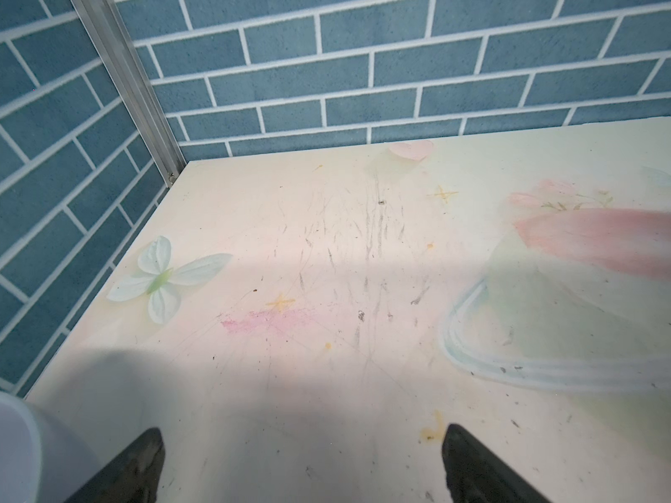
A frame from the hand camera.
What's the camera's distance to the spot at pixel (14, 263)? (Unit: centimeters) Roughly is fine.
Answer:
The spot at pixel (14, 263) sits 22cm from the camera.
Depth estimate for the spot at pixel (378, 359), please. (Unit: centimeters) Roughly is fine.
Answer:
The range from the camera to the spot at pixel (378, 359) is 19cm.
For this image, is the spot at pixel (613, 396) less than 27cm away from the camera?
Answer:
yes
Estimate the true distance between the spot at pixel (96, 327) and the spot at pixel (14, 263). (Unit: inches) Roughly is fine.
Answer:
A string stretched from the spot at pixel (96, 327) to the spot at pixel (14, 263) would measure 4in.
